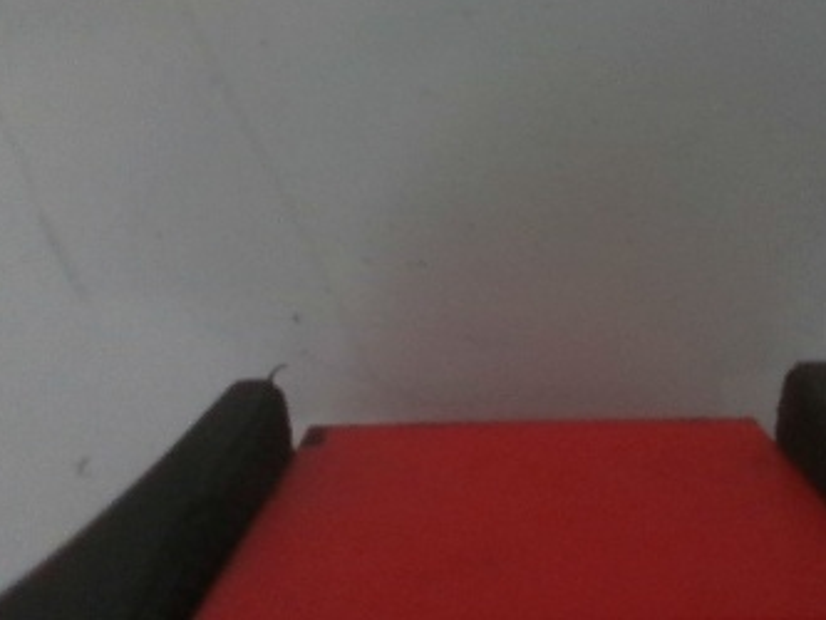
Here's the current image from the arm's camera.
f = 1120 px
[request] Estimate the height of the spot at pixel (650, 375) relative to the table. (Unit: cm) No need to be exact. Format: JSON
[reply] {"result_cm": 0}
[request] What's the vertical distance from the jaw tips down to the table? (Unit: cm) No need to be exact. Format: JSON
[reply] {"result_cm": 2}
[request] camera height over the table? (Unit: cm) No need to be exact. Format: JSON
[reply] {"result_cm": 14}
